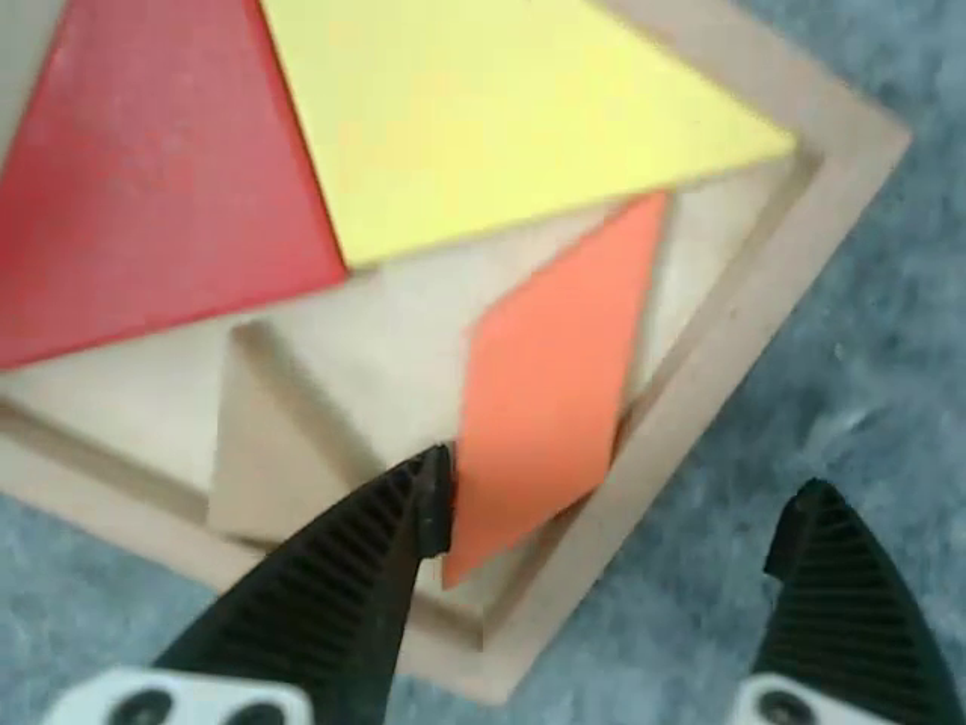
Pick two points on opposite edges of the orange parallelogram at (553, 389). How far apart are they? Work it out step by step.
Actual span ~ 2.7 cm
Endpoints: (464, 369), (624, 405)
Span in pixels = sqrt((624 - 464)**2 + (405 - 369)**2) = 164 px
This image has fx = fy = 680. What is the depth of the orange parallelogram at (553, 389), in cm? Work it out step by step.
Distance from the camera = focal length * actual span / span in pixels = 680 * 2.7 / 164 = 11.2 cm
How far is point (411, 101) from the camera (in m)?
0.096
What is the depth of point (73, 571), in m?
0.125
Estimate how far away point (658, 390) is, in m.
0.114
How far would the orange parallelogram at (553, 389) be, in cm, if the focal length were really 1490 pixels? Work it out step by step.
Distance from the camera = focal length * actual span / span in pixels = 1490 * 2.7 / 164 = 24.5 cm
